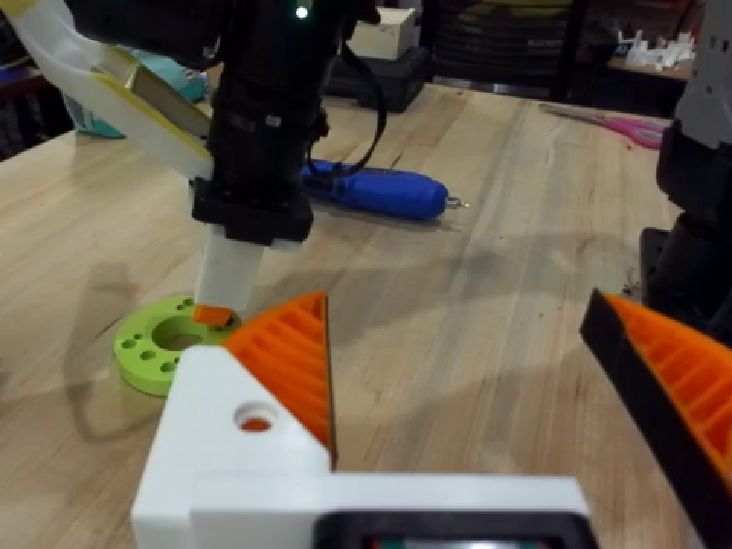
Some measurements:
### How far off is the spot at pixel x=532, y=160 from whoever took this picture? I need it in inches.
28.9 inches

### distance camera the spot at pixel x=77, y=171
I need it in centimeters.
63.4 centimeters

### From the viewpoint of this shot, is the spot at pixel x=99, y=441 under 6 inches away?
no

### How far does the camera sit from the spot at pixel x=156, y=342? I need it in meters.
0.393 meters

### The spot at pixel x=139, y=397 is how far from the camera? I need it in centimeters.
36.3 centimeters

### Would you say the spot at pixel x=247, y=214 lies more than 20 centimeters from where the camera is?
yes

